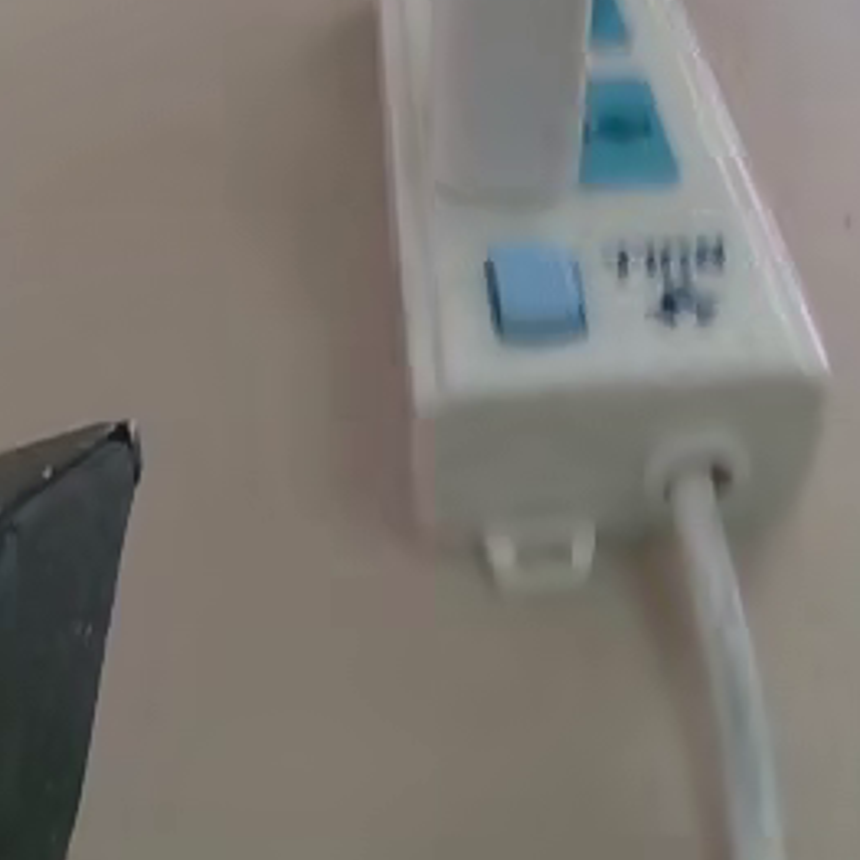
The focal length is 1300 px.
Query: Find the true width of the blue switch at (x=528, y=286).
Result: 1.3 centimetres
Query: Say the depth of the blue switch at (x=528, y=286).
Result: 17.7 centimetres
